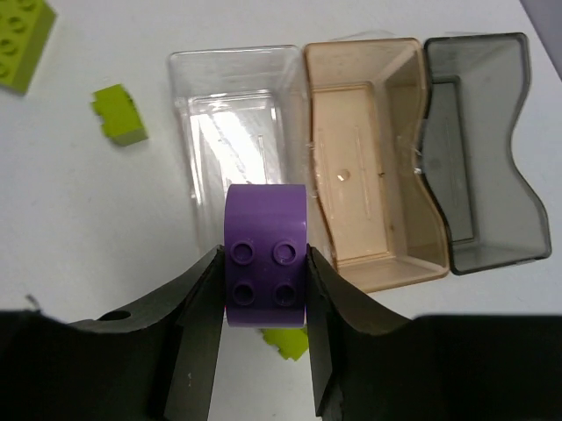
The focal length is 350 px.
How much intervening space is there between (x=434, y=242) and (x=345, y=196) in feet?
0.26

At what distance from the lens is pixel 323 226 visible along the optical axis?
0.728ft

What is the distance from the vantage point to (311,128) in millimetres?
222

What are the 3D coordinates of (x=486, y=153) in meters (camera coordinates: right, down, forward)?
(0.172, -0.052, 0.285)

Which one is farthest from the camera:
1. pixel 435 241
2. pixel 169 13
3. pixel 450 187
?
pixel 450 187

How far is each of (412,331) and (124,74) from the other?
280mm

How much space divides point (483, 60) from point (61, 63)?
12.64 inches

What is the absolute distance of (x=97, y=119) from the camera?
0.25 m

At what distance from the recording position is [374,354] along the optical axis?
4.7 cm

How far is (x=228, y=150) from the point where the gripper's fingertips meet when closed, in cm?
14.0

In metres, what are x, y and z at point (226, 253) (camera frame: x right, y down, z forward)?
(-0.021, 0.015, 0.131)

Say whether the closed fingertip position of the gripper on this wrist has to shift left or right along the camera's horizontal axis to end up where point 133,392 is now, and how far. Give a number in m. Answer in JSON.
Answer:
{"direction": "left", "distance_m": 0.019}

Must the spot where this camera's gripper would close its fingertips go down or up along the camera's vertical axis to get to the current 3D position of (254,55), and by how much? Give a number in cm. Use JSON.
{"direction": "up", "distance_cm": 11.6}

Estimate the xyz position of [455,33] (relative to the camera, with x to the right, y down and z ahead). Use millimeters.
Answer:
(153, -161, 300)

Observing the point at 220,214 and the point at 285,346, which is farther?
the point at 220,214

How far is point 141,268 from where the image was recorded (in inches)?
10.14

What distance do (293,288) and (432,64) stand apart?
0.22 metres

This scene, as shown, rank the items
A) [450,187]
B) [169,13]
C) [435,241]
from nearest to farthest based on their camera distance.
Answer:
[435,241]
[169,13]
[450,187]

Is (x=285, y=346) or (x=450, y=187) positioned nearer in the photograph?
(x=285, y=346)

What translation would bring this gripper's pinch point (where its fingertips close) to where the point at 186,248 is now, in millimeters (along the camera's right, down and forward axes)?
(-66, 9, 113)

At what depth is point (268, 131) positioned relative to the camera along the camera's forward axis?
0.27 metres

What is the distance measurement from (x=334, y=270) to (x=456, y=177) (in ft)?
0.78

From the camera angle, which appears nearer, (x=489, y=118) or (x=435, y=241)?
(x=435, y=241)

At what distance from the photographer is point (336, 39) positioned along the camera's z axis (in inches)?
11.08

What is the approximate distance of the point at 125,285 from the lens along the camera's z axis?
255 millimetres

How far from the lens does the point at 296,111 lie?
241mm

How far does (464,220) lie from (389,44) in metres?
0.17
